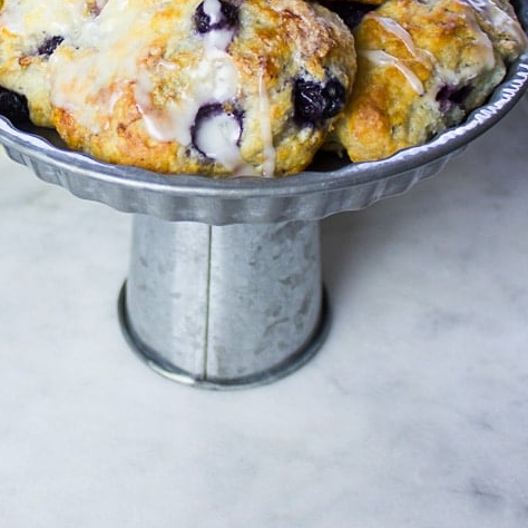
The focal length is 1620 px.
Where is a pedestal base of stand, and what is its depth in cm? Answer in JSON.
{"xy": [223, 300], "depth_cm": 51.1}
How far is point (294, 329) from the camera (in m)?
0.521
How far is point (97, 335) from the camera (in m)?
0.539
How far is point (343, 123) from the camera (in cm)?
44.6
